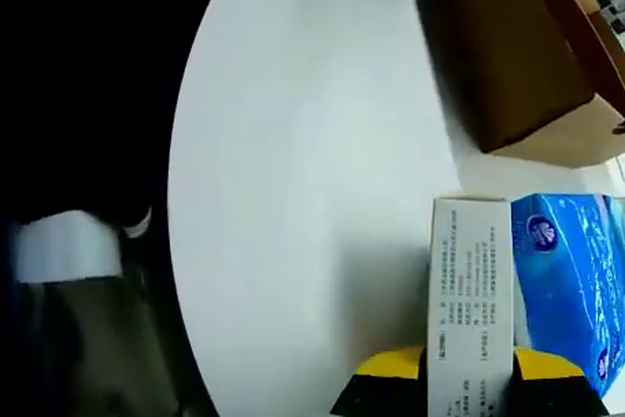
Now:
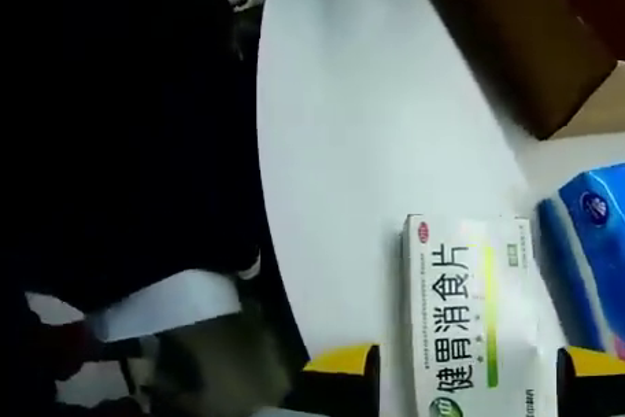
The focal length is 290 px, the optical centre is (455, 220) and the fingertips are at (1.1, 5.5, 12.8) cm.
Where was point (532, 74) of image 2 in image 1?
[494, 86]
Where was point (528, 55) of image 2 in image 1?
[497, 66]
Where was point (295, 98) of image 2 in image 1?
[243, 38]
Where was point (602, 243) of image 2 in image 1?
[543, 270]
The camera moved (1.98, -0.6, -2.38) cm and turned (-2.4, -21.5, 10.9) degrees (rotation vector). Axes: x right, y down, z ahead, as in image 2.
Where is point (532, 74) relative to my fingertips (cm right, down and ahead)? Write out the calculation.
Same point in image 1: (494, 86)
Lens distortion: too large to triangulate
Depth ~ 19.8 cm
Right of the camera ~ 5.9 cm
Down from the camera ~ -11.3 cm
Offset = (right, down, depth) - fingertips = (5.9, -11.3, 19.8) - (1.1, 5.5, 12.8) = (4.8, -16.8, 7.0) cm
Between the fingers? no
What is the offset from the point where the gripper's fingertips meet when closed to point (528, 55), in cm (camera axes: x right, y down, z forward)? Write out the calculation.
Same point in image 1: (497, 66)
Lens distortion: too large to triangulate
Depth ~ 19.4 cm
Right of the camera ~ 5.6 cm
Down from the camera ~ -12.9 cm
Offset = (right, down, depth) - fingertips = (5.6, -12.9, 19.4) - (1.1, 5.5, 12.8) = (4.5, -18.4, 6.6) cm
Between the fingers? no
